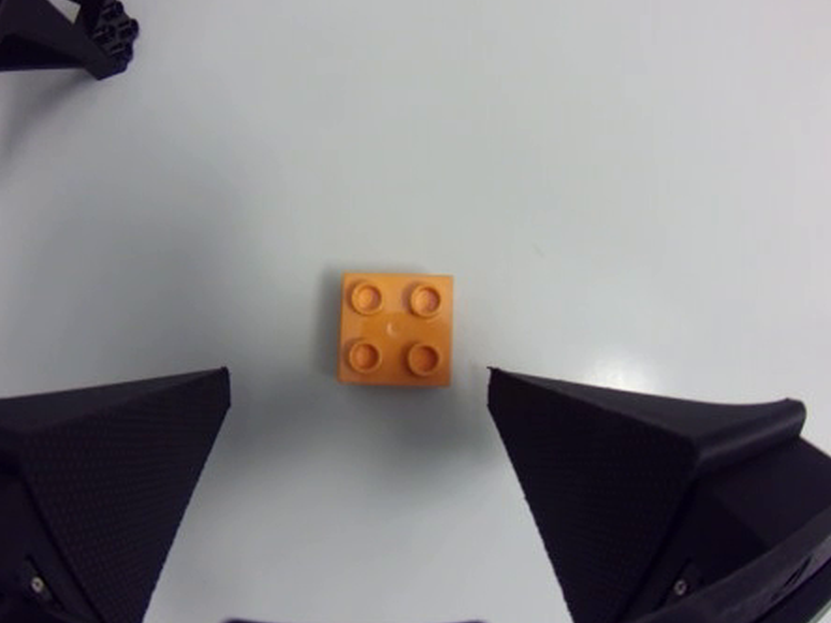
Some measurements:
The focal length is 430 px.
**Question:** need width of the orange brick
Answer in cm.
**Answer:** about 3.1 cm

